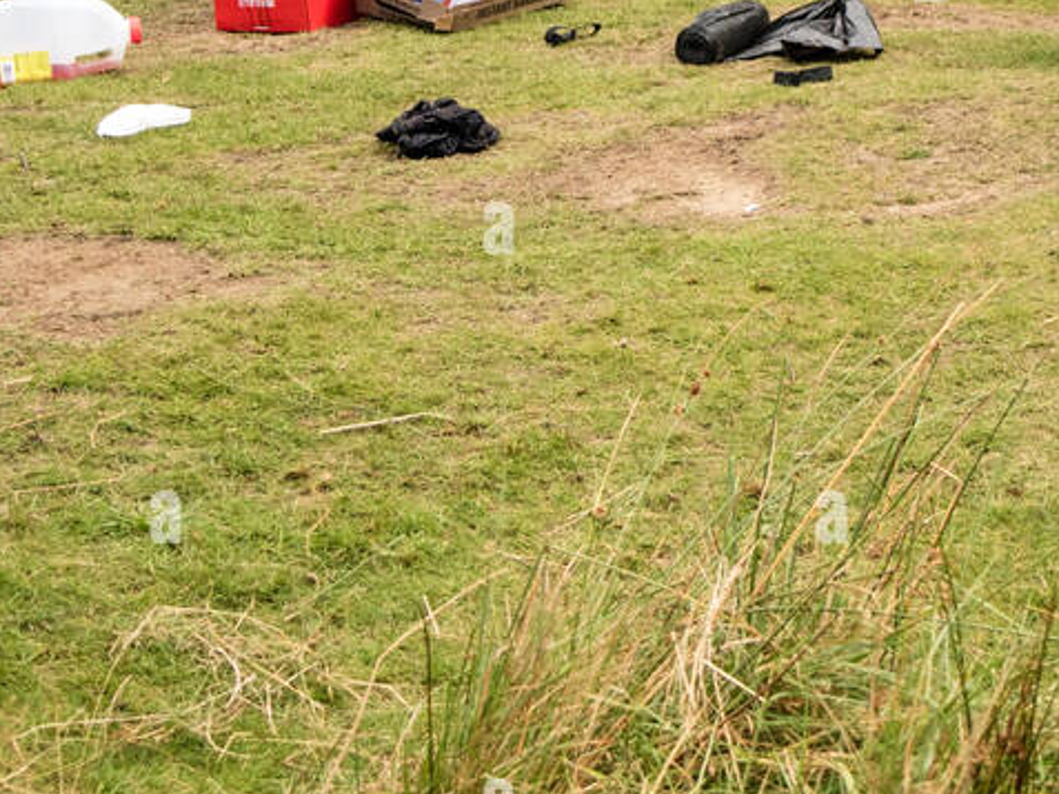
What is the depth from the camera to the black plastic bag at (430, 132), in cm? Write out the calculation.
Edges: (376, 138), (497, 128)
Actual size across the view ≈ 32.3 cm
Apparent size = √((497 − 376)² + (138 − 128)²) = 121 px
Focal length ≈ 2360 px
Distance = focal length × actual size ÷ apparent size = 2360 × 32.3 ÷ 121 = 630.0 cm
